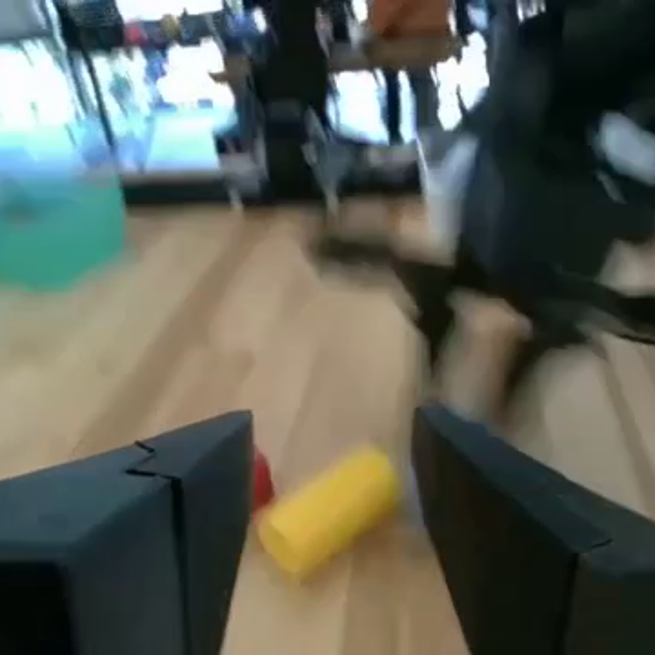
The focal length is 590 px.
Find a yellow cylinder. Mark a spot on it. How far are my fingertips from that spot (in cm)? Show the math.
Where the fingertips would meet: pixel (331, 436), depth ≈ 11.0 cm
Yellow cylinder: pixel (328, 510), depth ≈ 25.0 cm
Ahead = object depth - fingertip depth = 25.0 - 11.0 = 14.0 cm
Right of the fingertips ≈ 1.2 cm
Down from the fingertips ≈ 5.6 cm
Distance = √(ahead² + right² + down²) = √(14.0² + 1.2² + 5.6²) = 15.1 cm
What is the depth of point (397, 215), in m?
0.601
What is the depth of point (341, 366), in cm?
38.6
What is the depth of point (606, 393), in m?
0.331
